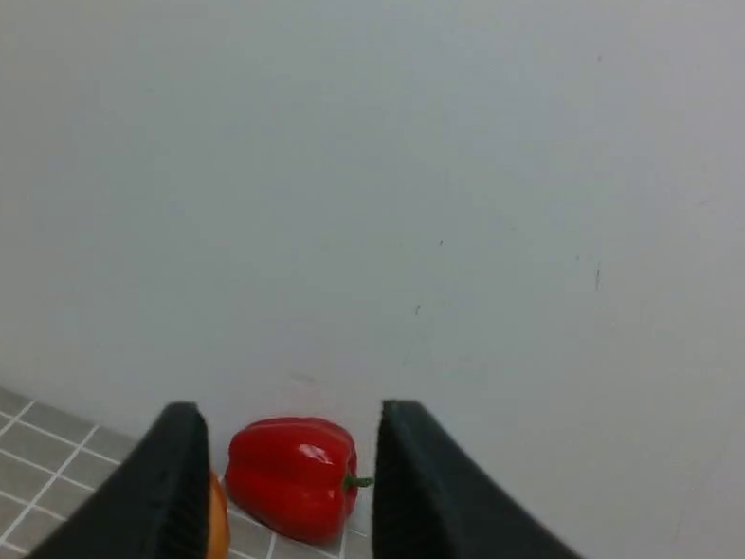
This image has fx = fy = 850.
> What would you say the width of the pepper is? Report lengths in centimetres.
8.7
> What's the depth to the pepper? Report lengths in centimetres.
52.3
